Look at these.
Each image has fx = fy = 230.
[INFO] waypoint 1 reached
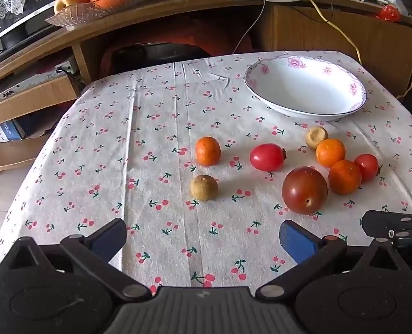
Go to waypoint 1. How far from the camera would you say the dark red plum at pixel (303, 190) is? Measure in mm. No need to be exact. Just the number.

181

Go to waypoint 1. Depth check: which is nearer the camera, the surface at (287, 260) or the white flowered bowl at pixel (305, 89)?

surface at (287, 260)

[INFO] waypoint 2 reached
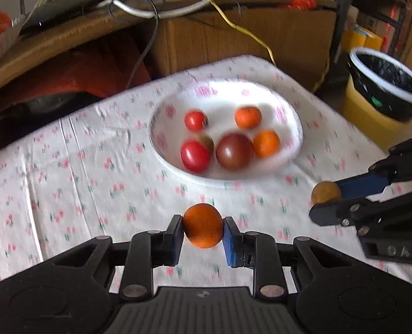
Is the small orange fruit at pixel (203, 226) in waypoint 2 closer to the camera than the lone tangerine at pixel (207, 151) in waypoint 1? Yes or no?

yes

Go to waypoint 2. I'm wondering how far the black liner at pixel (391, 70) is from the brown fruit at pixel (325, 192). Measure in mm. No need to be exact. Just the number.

677

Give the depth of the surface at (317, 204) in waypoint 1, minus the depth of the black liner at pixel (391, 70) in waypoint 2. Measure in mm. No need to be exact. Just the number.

-331

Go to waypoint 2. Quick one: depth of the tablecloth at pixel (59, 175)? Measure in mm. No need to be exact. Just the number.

258

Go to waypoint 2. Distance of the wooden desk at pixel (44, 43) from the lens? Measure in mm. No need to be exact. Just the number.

225

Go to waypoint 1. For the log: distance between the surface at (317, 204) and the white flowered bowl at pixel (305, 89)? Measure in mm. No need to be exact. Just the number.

222

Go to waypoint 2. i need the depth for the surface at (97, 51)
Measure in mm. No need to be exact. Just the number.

388

